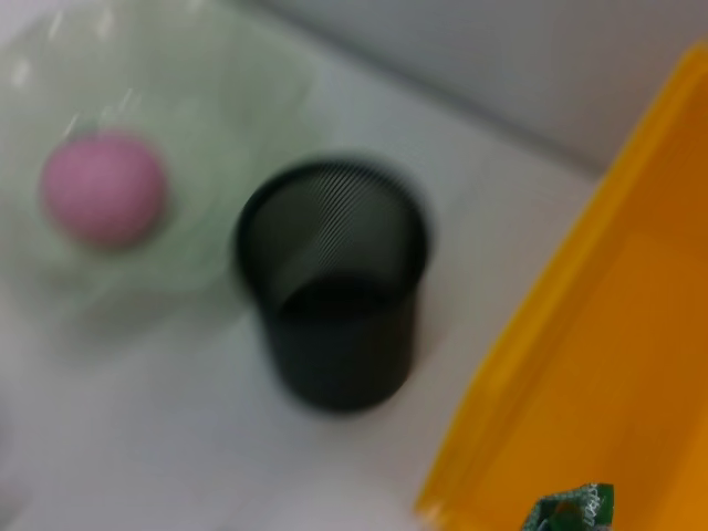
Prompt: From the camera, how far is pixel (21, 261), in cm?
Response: About 40.4 centimeters

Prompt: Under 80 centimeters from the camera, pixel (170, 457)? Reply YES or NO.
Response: YES

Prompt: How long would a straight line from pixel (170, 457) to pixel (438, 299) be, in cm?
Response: About 16.6 centimeters

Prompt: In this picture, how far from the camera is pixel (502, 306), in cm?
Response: About 38.0 centimeters

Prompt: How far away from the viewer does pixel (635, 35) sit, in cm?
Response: About 34.5 centimeters

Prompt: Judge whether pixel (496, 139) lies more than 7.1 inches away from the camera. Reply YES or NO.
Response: YES

